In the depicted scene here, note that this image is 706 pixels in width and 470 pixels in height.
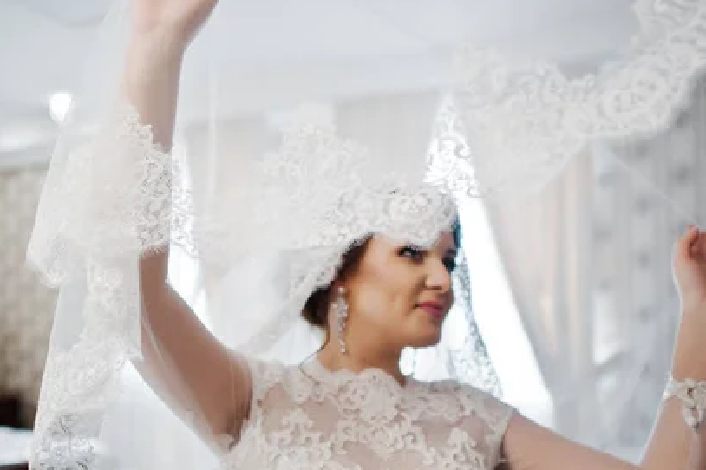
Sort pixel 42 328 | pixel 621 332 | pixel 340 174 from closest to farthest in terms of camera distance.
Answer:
1. pixel 340 174
2. pixel 621 332
3. pixel 42 328

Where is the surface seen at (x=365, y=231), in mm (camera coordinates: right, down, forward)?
(14, -4, 813)

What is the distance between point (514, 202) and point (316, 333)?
444 mm

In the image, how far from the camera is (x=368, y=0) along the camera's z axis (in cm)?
89

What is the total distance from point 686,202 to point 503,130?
11.7 inches

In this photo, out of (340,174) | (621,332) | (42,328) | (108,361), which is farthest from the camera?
(42,328)

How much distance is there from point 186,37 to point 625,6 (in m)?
0.51

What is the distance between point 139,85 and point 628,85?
0.54 meters

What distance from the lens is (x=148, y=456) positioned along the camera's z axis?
3.03 ft

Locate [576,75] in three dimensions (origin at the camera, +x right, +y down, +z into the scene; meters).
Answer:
(0.26, -0.19, 0.78)

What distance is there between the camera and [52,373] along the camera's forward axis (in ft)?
2.33

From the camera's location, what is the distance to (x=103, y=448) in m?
0.85

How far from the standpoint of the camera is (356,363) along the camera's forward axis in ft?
3.30

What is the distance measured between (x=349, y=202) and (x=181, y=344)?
0.93ft

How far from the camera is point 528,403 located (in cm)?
106

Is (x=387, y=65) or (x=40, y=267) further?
(x=387, y=65)

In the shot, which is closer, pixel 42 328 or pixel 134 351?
pixel 134 351

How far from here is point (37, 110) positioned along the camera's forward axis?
6.36ft

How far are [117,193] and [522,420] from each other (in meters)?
0.67

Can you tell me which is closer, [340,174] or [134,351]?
[134,351]

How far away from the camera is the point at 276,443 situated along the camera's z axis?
0.89 meters

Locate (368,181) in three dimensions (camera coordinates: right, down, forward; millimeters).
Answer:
(18, -67, 809)

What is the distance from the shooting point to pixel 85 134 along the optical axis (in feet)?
2.47
